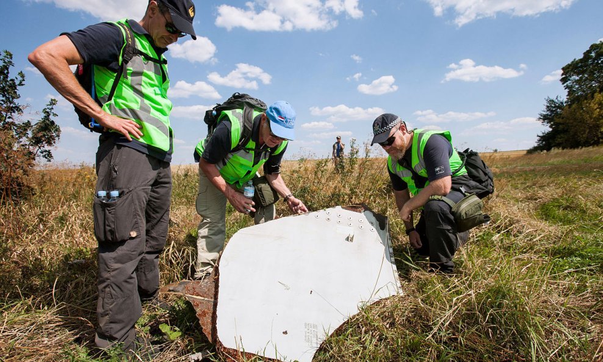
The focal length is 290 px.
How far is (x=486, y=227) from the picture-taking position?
11.2ft

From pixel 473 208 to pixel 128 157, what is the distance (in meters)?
2.53

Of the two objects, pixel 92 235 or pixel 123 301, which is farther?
pixel 92 235

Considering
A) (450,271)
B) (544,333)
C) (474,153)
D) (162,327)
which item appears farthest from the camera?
(474,153)

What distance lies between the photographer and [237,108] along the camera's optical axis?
8.48 feet

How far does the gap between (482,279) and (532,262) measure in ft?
2.71

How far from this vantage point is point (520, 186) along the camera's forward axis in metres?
6.46

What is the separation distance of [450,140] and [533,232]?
5.60 feet

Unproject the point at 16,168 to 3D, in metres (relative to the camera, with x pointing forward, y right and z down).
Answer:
(3.70, -3.63, -0.16)

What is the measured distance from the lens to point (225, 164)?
2.63 metres

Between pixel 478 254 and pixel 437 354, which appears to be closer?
pixel 437 354

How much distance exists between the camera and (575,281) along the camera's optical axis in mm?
2271

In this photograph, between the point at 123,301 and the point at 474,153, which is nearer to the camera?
the point at 123,301

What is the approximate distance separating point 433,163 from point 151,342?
2.50m

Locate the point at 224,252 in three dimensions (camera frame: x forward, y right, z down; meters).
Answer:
(1.98, -0.53, 0.49)

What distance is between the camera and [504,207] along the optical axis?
4.12 metres

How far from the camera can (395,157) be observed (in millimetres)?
2779

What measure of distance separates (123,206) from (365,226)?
173 centimetres

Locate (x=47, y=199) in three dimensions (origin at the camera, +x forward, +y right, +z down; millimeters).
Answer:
(4262, -3724, 268)

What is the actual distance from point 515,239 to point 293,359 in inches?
109

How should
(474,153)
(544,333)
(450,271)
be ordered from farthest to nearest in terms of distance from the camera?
(474,153)
(450,271)
(544,333)

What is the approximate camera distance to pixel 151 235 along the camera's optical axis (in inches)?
88.0

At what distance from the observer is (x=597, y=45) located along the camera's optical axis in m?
27.9
